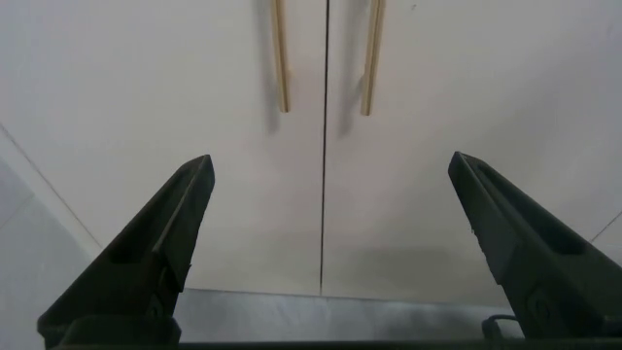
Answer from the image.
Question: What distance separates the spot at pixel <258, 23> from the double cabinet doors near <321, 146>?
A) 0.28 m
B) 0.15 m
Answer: B

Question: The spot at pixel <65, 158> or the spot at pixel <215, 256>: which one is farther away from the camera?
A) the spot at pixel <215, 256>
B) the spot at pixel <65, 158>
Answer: A

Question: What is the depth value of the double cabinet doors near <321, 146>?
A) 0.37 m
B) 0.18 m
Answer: A

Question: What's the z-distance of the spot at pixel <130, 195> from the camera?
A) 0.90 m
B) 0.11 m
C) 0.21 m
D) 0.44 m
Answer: D

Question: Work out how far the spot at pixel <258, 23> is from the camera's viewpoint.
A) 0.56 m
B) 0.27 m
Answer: B

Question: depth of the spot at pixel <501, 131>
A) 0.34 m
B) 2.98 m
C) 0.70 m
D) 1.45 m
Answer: A

